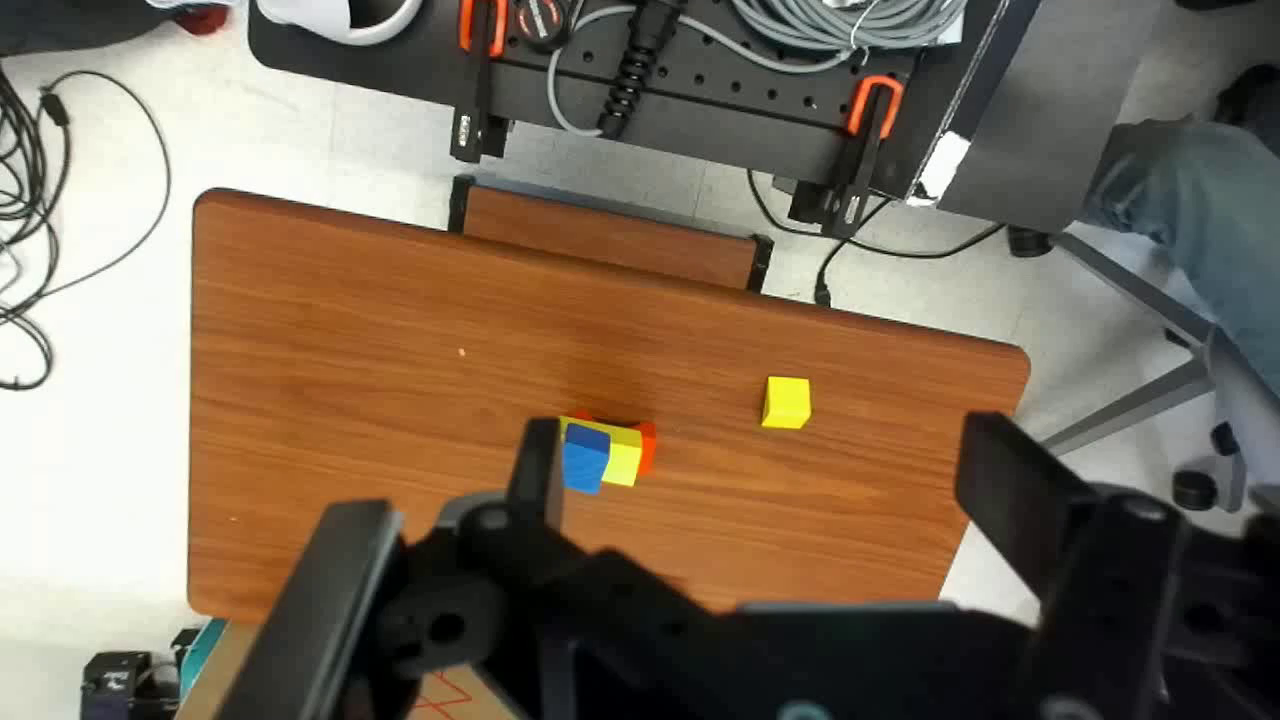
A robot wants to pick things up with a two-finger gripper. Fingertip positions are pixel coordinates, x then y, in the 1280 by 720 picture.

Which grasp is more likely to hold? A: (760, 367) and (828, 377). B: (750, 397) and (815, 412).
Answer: B

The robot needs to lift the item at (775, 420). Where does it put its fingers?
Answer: [[749, 397], [815, 412]]

